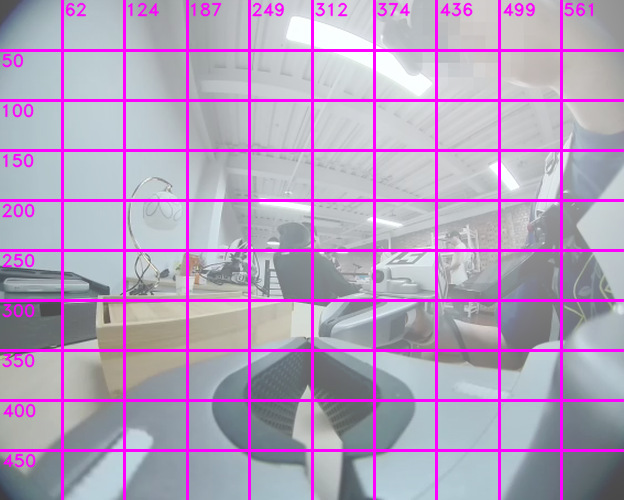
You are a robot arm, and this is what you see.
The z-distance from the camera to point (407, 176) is 3.03 m.
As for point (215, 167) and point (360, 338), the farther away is point (215, 167).
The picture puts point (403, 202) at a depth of 3.49 m.
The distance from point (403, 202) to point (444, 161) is 1.52 m.
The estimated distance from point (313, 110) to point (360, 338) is 2.45 m.
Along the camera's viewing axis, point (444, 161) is 1.99 m out.
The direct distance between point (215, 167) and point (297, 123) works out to 1.45 m.
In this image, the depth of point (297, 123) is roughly 1.98 m.
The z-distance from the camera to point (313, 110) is 1.76 m.
